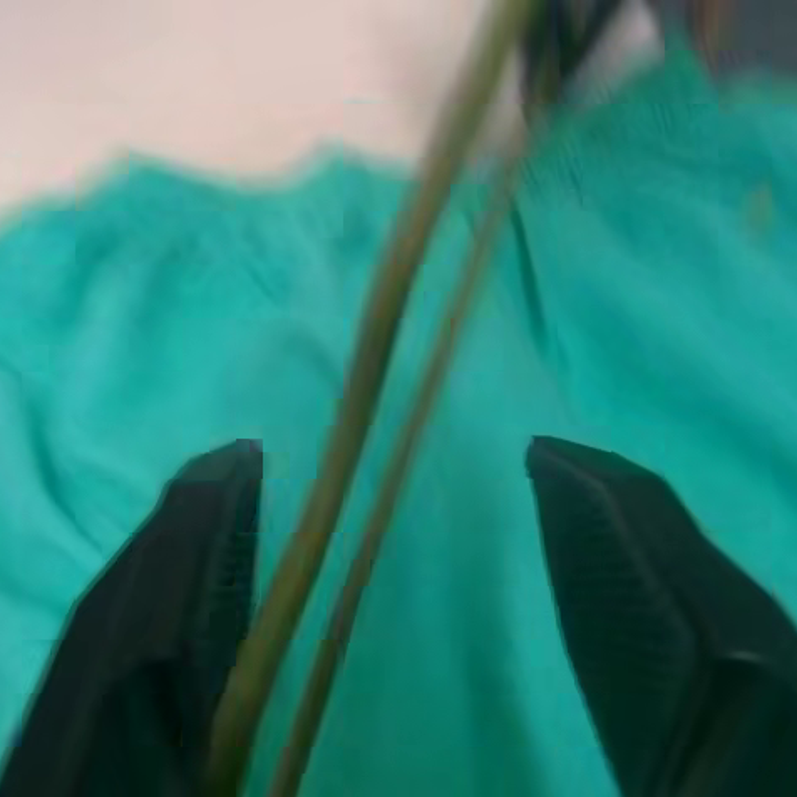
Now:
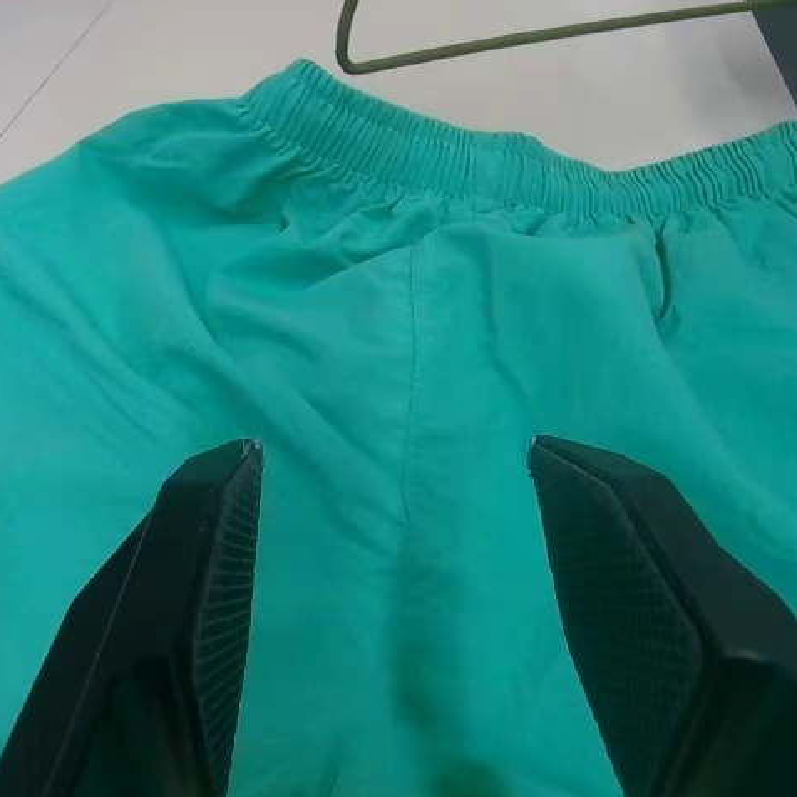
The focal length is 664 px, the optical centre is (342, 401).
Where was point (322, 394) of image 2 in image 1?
hidden
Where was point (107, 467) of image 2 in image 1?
out of view
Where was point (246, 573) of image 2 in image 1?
on the gripper
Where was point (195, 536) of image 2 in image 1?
on the gripper
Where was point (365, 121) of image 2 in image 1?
[185, 194]
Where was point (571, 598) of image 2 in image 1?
on the gripper
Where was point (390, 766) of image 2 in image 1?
out of view
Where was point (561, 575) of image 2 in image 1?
on the gripper
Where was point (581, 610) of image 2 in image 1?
on the gripper
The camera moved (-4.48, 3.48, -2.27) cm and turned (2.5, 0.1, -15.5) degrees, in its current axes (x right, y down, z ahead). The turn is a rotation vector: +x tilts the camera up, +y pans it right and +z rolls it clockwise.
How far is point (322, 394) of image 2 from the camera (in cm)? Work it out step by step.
Match in image 1: hidden, so can't triangulate
Depth by eye ≈ 18.6 cm
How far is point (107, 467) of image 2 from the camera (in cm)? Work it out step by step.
Match in image 1: out of view, so can't triangulate
Depth by eye ≈ 18.3 cm
